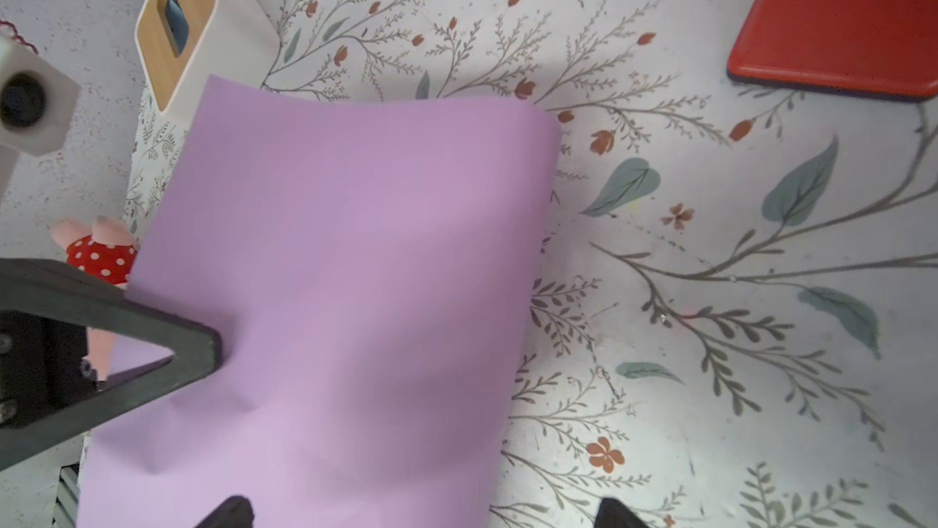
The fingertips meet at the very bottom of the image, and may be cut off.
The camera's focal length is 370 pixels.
To face the lilac paper at pixel [347, 231] head-on, the hand should translate 31 millimetres left and 48 millimetres up.
The lateral shift required before the jaws line up with the floral table covering at pixel [735, 386] is 121 millimetres right.
The axial distance from the jaws to the lilac paper at pixel [347, 231] is 81 millimetres.
In the pointing direction, the distance still to close between the jaws and the floral table covering at pixel [735, 386] is 56 millimetres.
